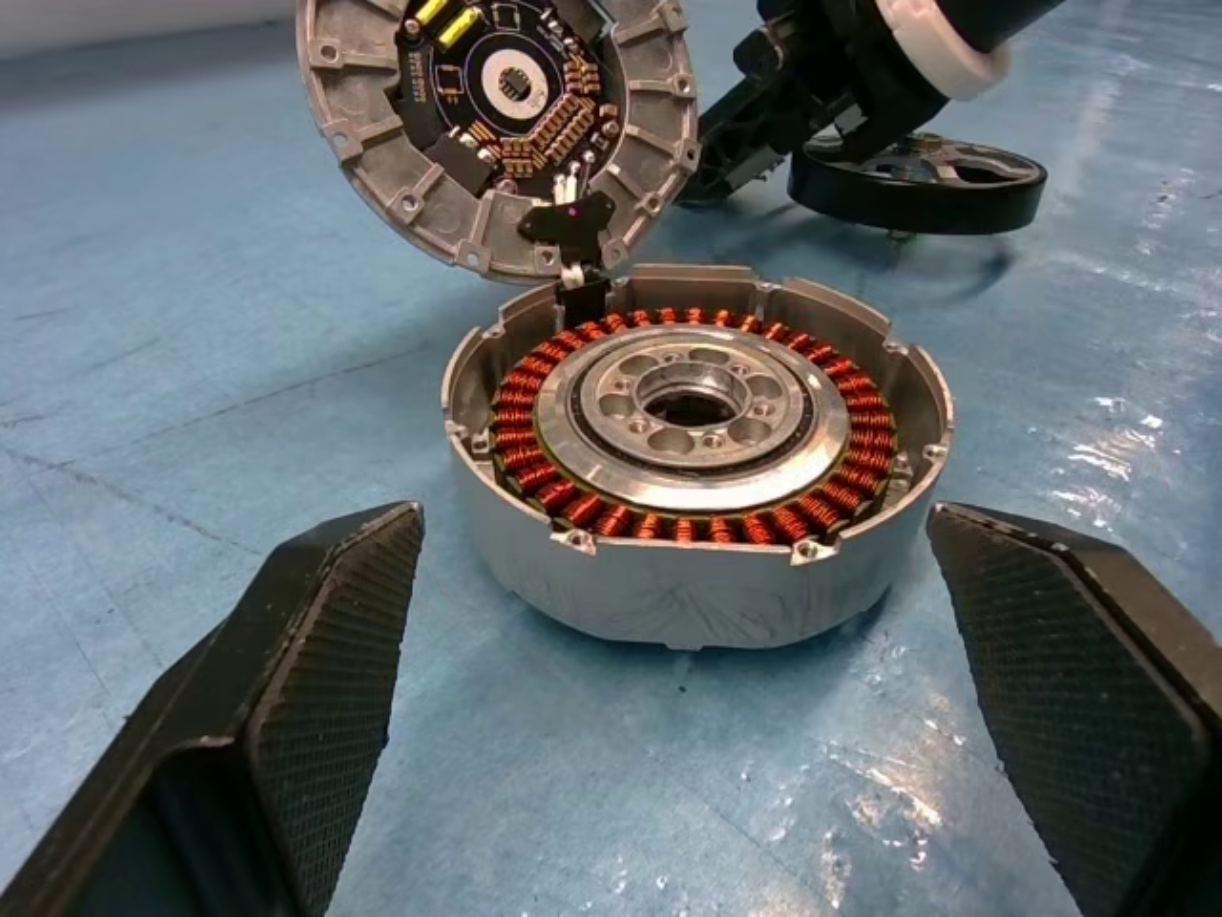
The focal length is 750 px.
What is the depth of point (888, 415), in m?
0.14
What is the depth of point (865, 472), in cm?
13.2
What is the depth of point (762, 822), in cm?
11.0
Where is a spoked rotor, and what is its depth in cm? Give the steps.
Location: (917, 184)
Edges: (789, 183), (1045, 183)
Size in pixels = 1045 - 789 = 256 px
Real size ≈ 8.2 cm
Depth = focal length · real size / size in pixels = 750 · 8.2 / 256 = 24.0 cm
